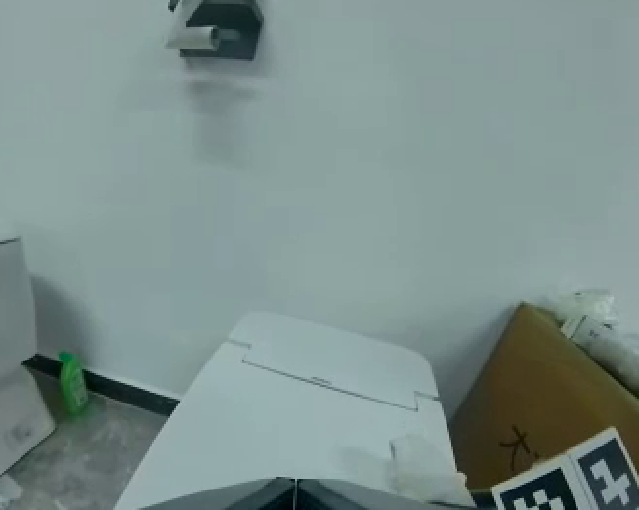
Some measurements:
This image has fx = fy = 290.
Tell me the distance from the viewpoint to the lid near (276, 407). 0.366 meters.
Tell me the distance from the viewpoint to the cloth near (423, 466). 0.241 meters.
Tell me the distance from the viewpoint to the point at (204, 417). 0.318 meters.
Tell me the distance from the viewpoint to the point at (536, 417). 0.475 meters.
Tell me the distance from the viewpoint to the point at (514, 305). 0.681 meters.
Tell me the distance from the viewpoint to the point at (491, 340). 0.702 meters.
